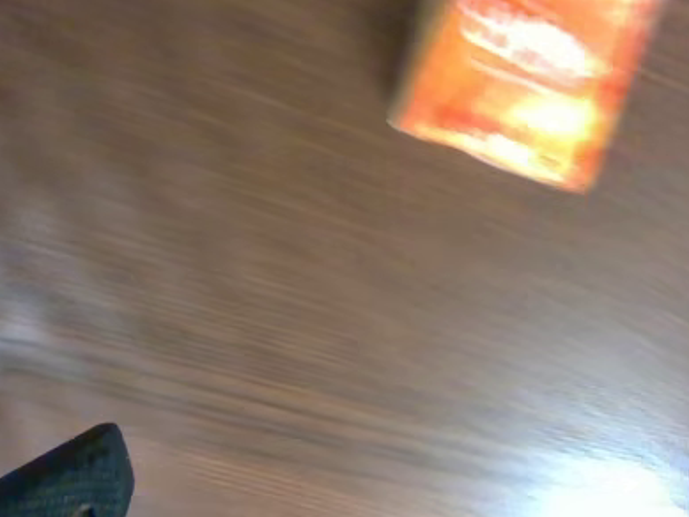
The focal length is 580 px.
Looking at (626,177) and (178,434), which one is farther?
(178,434)

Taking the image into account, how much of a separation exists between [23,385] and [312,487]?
0.365 feet

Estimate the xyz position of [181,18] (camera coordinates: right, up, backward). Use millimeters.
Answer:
(-48, 72, -179)

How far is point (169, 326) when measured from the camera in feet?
0.69

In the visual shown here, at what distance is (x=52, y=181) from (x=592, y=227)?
177 mm

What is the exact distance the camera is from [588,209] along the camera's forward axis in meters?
0.18

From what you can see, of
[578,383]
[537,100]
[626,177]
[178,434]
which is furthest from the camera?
[178,434]

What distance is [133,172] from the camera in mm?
195

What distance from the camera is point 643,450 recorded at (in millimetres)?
203

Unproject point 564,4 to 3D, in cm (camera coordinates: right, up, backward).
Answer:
(5.4, 6.3, -13.4)

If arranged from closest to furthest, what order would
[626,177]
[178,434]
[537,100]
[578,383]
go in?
[537,100], [626,177], [578,383], [178,434]

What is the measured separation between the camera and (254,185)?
0.627 ft

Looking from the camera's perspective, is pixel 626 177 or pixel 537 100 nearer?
pixel 537 100

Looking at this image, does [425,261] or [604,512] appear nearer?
[425,261]

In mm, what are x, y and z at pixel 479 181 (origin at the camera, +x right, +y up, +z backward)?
(44, 25, -182)

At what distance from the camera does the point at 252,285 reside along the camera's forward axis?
0.20 metres

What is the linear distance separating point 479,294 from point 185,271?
0.10m

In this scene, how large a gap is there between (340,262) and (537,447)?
10.0cm

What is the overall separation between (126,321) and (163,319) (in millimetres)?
13

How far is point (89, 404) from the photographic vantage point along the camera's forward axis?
0.22 m

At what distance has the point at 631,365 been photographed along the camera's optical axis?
0.19m

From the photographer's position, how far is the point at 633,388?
19.6cm

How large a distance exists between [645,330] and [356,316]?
10.1cm
